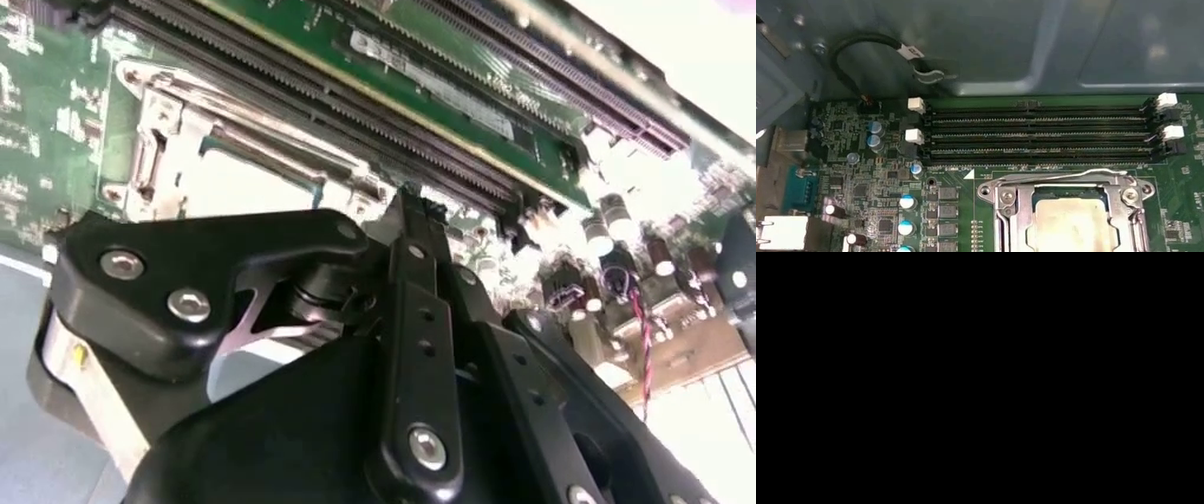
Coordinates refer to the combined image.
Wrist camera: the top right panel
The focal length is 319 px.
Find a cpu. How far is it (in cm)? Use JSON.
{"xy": [1072, 240], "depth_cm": 17.0}
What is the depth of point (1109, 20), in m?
0.145
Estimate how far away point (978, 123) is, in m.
0.198
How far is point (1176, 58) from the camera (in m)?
0.171
